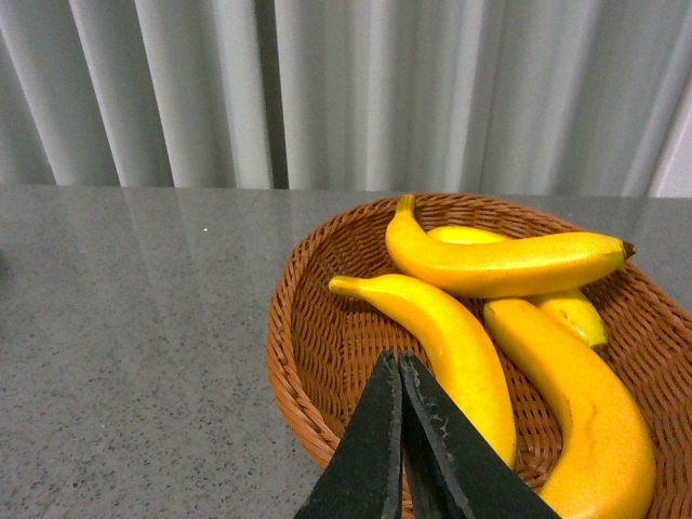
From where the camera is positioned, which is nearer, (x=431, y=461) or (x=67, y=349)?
(x=431, y=461)

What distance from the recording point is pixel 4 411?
28.0 cm

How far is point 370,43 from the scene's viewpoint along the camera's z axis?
21.07 inches

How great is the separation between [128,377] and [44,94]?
493 mm

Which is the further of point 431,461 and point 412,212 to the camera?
point 412,212

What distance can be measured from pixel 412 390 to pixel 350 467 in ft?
0.078

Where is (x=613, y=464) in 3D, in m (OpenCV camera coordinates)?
(0.122, 0.092, 0.195)

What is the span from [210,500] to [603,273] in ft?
0.934

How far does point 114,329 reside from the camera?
35.0 centimetres

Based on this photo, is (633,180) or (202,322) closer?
(202,322)

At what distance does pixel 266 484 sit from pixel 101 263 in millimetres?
318

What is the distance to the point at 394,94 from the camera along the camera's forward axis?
570mm

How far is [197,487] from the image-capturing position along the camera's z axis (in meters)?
0.238

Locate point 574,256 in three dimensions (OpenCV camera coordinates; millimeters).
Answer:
(156, -5, 293)

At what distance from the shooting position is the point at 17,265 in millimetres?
439

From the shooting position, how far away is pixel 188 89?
0.588 metres

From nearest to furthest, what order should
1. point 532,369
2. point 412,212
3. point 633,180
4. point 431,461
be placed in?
point 431,461 < point 532,369 < point 412,212 < point 633,180

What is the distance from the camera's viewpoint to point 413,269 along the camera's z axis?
34.8 centimetres

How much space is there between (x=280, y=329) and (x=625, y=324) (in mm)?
238

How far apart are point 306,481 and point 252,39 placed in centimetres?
50.5

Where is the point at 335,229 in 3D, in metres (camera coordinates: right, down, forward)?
(-0.010, -0.030, 0.370)

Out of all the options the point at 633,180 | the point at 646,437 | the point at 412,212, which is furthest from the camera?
the point at 633,180

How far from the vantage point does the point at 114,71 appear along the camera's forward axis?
568 mm
